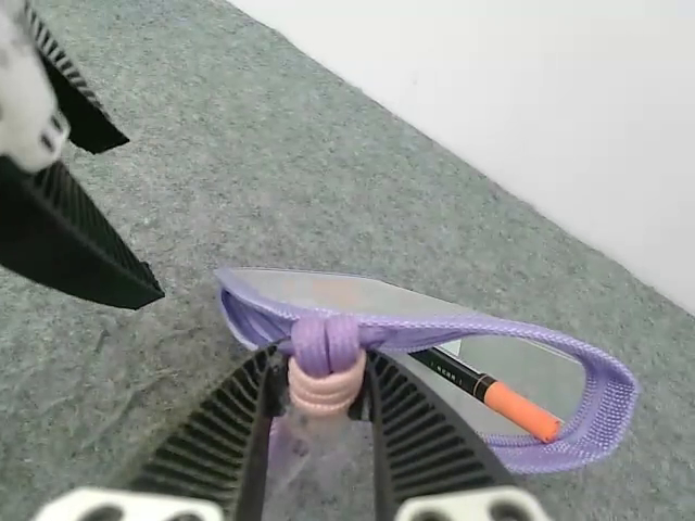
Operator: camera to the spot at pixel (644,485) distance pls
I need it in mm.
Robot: around 347 millimeters
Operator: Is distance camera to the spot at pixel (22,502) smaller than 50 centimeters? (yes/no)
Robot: yes
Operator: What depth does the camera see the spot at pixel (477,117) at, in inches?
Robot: around 18.9 inches
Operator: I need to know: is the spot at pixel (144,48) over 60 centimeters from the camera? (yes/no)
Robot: no
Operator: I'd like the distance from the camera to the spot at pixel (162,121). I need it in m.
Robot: around 0.400 meters
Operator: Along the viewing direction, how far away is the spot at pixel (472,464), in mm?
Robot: around 84 millimeters
